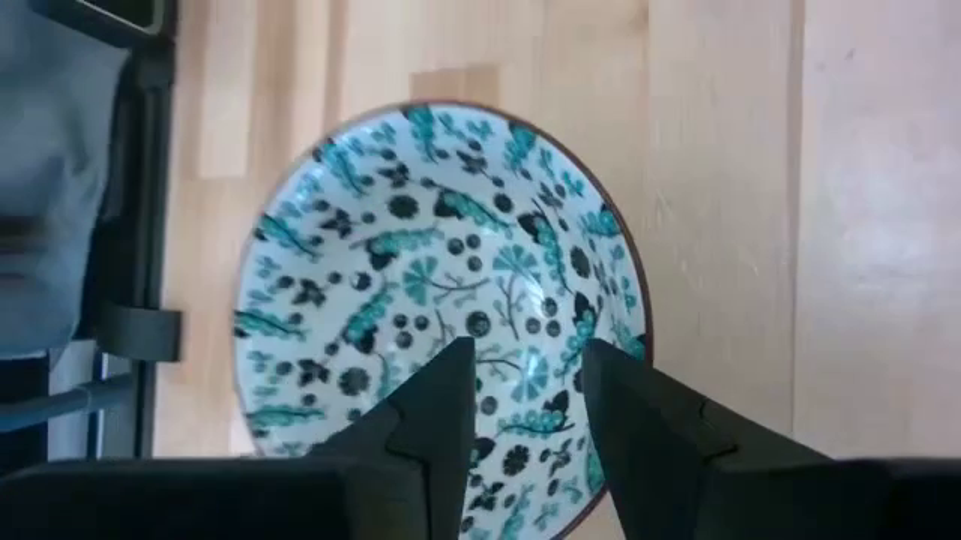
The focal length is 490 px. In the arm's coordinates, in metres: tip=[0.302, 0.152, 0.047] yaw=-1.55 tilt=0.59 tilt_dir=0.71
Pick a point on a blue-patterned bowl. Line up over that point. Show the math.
Blue-patterned bowl: at (439, 231)
Going straight down, the gripper lands at: (573, 345)
Offset right in the image ≈ -0.043 m
Offset up in the image ≈ 0.037 m
Image right, in the arm's axes = (cos(yaw), sin(yaw)) = (cos(-1.55), sin(-1.55)) = (0.021, -1.000)
Image up, in the arm's axes = (-sin(yaw), cos(yaw)) = (1.000, 0.021)
Move = offset right × image right + offset up × image up = -0.043 × (0.021, -1.000) + 0.037 × (1.000, 0.021) = (0.036, 0.044) m
Target = tip + move = (0.302, 0.152) + (0.036, 0.044) = (0.338, 0.196) m
Distance to move = √(0.036² + 0.044²) = 0.057 m
Lined up before the move (within 0.02 m)? 0.057 ≥ 0.02, so no
